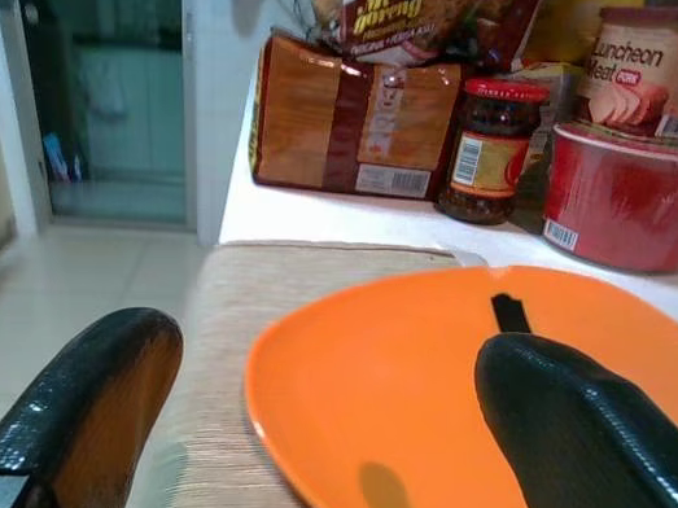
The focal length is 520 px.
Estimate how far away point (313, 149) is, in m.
0.46
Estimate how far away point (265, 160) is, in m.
0.47
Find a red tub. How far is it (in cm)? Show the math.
Location: (621, 196)
Edge pixels: (616, 266), (630, 142)
Size in the image = sqrt((630 - 616)^2 + (266 - 142)^2) = 125 px
Actual size: about 8.6 cm
Distance from the camera = focal length * actual size / size in the image = 520 * 8.6 / 125 = 35.8 cm
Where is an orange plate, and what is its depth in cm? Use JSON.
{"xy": [364, 411], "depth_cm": 21.2}
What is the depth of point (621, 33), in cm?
36.9
